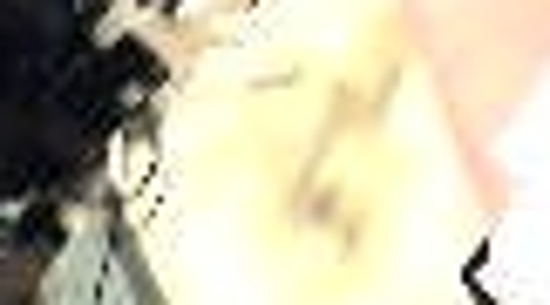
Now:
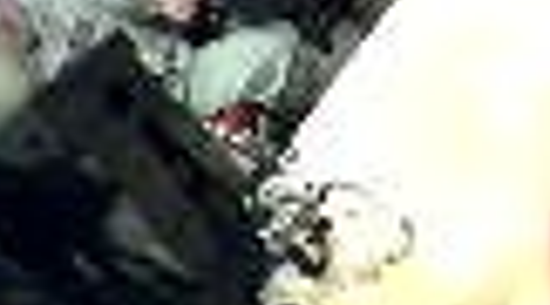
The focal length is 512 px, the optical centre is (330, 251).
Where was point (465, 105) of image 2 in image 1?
out of view
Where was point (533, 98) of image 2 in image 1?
out of view
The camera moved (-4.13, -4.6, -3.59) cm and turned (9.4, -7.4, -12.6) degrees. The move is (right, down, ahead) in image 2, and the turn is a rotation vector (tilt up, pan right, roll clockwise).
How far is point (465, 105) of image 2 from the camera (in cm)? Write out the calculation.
In image 1: out of view, so can't triangulate
Depth ≈ 41.6 cm
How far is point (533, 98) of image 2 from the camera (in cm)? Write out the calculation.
In image 1: out of view, so can't triangulate
Depth ≈ 36.4 cm
